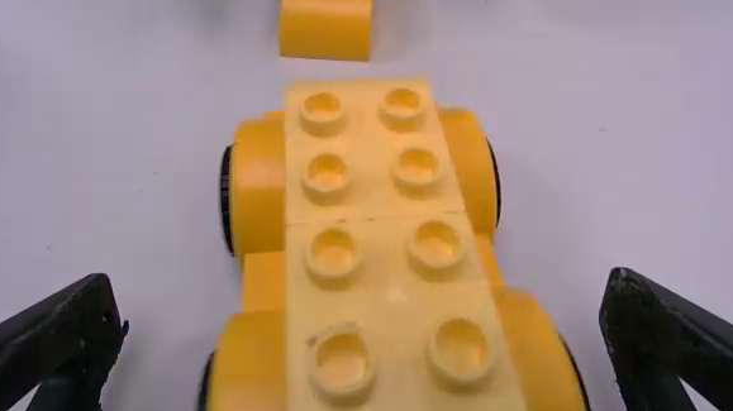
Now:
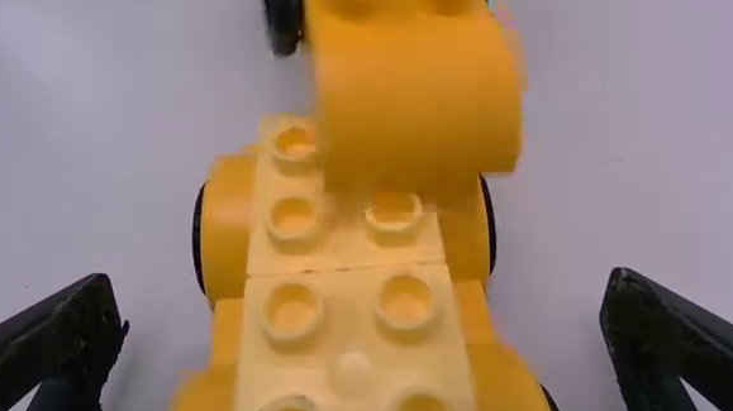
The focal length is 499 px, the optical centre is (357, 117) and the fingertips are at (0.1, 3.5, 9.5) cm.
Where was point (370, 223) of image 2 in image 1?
[398, 177]
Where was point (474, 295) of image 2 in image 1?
[486, 245]
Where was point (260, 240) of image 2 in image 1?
[296, 194]
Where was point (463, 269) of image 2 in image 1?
[475, 225]
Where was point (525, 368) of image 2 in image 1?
[541, 307]
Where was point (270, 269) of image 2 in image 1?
[308, 219]
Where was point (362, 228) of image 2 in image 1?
[391, 182]
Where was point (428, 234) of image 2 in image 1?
[450, 188]
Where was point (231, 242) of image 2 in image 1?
[258, 201]
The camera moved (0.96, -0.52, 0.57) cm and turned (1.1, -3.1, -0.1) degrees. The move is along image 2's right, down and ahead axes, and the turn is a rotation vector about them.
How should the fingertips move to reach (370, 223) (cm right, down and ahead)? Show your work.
Match in image 1: (398, 177)
Lens distortion: small
Without the rotation = (398, 177) rotated by (-1.1, 3.1, 0.1) degrees = (425, 187)
Shift in x = 425 - 370 = 55 px
Pixels from centre = 425 - 357 = 68 px
Depth = (focal length * move right - pixels from centre * move ahead) / shift = (499 * 0.96 - 68 * 0.57) / 55 = (479.04 - 38.76) / 55 = 440.28 / 55 = 8.0 cm
Right of the camera = (x - centre x) * depth / focal length = (370 - 357) * 8.0 / 499 = 0.2 cm
Down from the camera = (y - centre y) * depth / focal length = (223 - 117) * 8.0 / 499 = 1.7 cm
From the fingertips = (right, down, depth) - fingertips = (0.2, 1.7, 8.0) - (0.1, 3.5, 9.5) = (0.1, -1.8, -1.5) cm
Between the fingers? no
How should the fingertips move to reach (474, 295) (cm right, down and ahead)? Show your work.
Match in image 1: (486, 245)
Lens distortion: small
Without the rotation = (486, 245) rotated by (-1.1, 3.1, 0.1) degrees = (516, 258)
Shift in x = 516 - 474 = 42 px
Pixels from centre = 516 - 357 = 159 px
Depth = (focal length * move right - pixels from centre * move ahead) / shift = (499 * 0.96 - 159 * 0.57) / 42 = (479.04 - 90.63) / 42 = 388.41 / 42 = 9.2 cm
Right of the camera = (x - centre x) * depth / focal length = (474 - 357) * 9.2 / 499 = 2.2 cm
Down from the camera = (y - centre y) * depth / focal length = (295 - 117) * 9.2 / 499 = 3.3 cm
From the fingertips = (right, down, depth) - fingertips = (2.2, 3.3, 9.2) - (0.1, 3.5, 9.5) = (2.1, -0.2, -0.3) cm
Between the fingers? maybe
